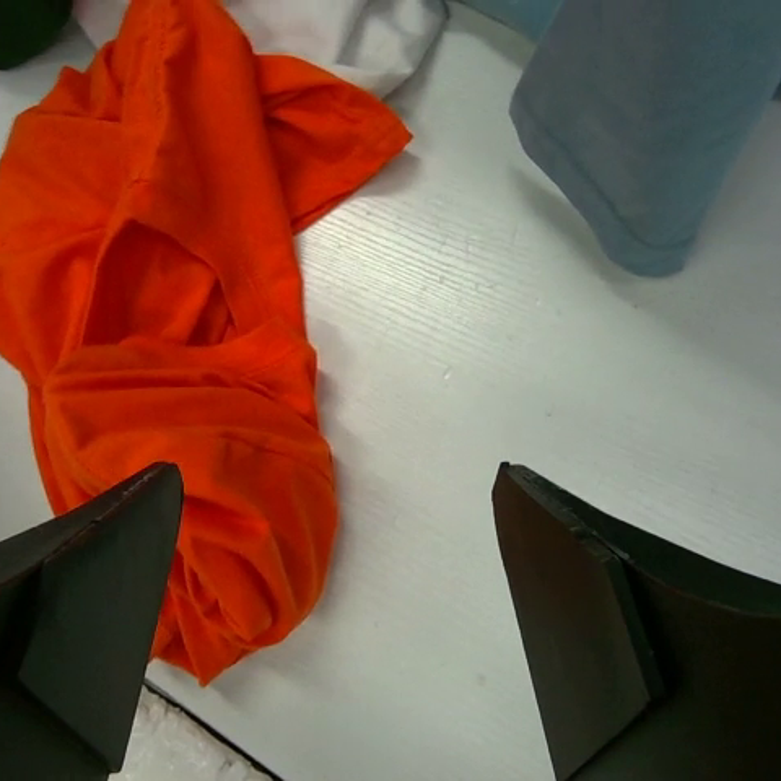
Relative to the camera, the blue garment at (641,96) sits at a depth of 22 centimeters.
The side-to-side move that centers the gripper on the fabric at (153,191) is 9 centimeters to the left.
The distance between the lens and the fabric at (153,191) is 31 centimeters.
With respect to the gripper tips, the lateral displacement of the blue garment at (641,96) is 11 centimeters to the right.
